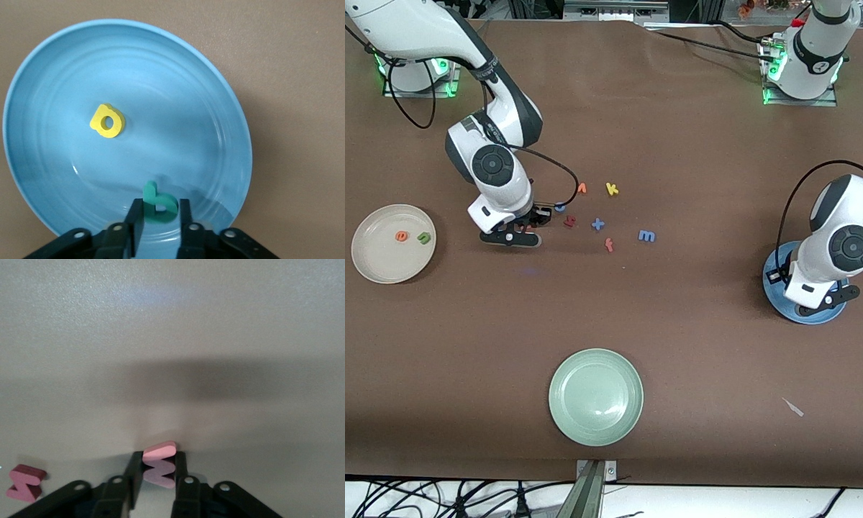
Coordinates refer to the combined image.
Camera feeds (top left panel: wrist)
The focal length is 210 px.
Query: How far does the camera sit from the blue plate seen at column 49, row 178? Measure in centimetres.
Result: The blue plate seen at column 49, row 178 sits about 19 centimetres away.
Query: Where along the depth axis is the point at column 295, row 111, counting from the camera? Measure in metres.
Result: It's roughly 0.15 metres from the lens.
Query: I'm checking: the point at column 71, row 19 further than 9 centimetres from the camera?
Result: yes
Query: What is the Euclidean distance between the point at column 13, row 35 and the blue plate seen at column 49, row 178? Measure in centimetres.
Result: Just about 12 centimetres.
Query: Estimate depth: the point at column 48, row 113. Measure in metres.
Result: Roughly 0.17 metres.
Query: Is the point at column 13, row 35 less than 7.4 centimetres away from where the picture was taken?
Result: no
